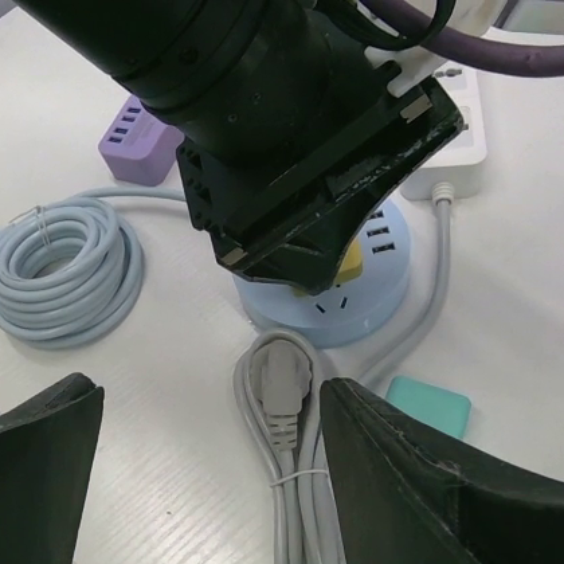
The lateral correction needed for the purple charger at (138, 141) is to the left.
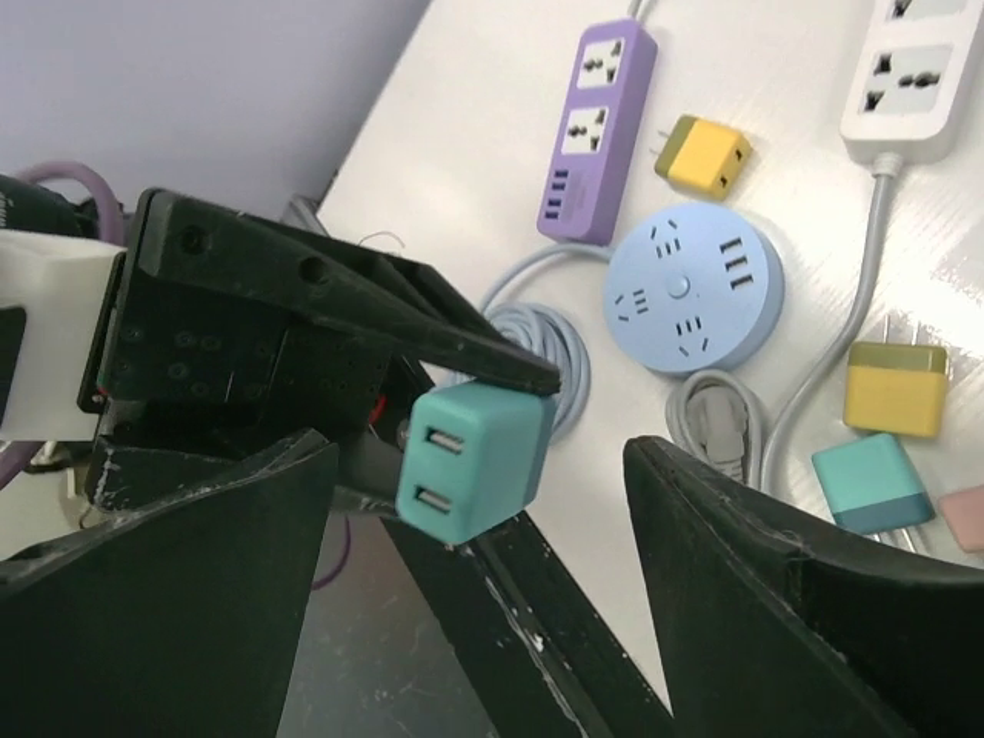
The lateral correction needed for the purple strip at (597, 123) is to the right.
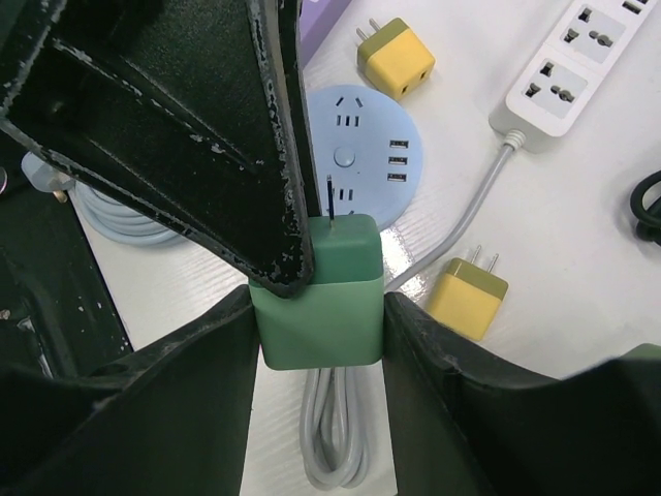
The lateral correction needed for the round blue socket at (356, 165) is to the right.
